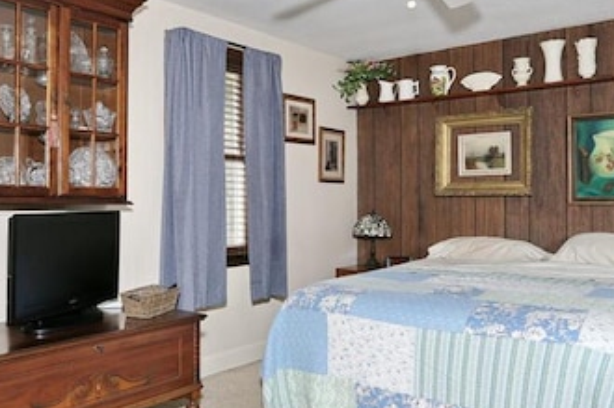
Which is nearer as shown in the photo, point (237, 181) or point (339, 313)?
point (339, 313)

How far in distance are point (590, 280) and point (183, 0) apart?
3.07 metres

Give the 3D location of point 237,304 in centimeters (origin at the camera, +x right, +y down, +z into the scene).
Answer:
(-55, 77, 466)

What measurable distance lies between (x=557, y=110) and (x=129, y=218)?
340 centimetres

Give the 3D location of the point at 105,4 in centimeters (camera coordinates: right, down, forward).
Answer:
(-112, -110, 327)

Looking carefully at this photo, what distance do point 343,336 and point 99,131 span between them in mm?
1721

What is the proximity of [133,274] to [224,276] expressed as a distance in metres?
0.73

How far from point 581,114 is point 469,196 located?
106cm

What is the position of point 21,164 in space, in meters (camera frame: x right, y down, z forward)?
(-1.43, -0.20, 2.94)

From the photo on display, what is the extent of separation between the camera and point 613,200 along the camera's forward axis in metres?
4.73

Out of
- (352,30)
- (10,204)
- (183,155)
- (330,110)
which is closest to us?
(10,204)

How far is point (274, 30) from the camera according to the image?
15.7 ft

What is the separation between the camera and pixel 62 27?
3068 millimetres

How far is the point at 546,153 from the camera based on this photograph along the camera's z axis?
5.04 metres

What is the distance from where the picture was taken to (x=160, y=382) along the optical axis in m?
3.24

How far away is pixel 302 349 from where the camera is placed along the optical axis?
320 centimetres

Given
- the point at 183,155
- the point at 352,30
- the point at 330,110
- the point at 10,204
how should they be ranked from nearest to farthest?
the point at 10,204, the point at 183,155, the point at 352,30, the point at 330,110

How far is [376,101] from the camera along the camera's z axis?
19.0ft

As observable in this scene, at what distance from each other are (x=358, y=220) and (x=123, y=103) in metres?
2.97

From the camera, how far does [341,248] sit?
227 inches

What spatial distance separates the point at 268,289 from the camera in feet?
15.8

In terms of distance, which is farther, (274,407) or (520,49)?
(520,49)

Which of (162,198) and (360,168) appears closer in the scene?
(162,198)
